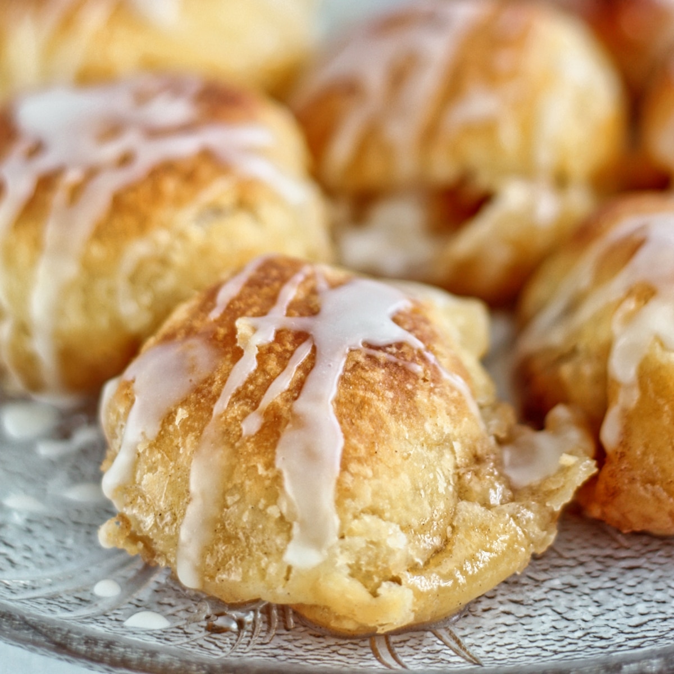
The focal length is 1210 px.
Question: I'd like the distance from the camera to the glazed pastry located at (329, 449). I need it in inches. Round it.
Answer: 7

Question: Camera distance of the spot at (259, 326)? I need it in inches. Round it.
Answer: 7

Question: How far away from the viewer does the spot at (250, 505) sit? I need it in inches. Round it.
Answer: 7

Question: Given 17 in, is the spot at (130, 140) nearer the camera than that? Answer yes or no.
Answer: yes

